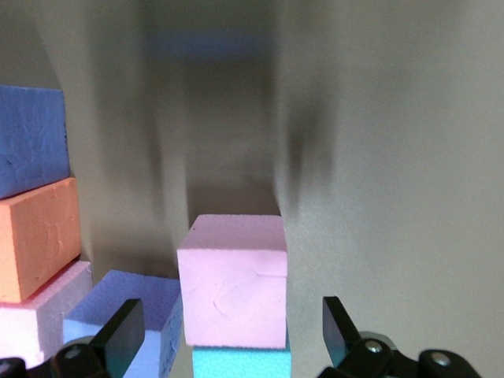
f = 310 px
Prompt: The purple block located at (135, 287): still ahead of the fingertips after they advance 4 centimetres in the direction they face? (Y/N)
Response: Y

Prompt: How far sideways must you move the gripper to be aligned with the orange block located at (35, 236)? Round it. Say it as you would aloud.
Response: Twelve centimetres left

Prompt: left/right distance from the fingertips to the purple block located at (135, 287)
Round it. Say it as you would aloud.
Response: Seven centimetres left

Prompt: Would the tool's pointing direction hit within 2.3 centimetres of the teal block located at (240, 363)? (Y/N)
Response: N

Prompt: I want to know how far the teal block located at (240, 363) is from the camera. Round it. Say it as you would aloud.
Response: Seventeen centimetres

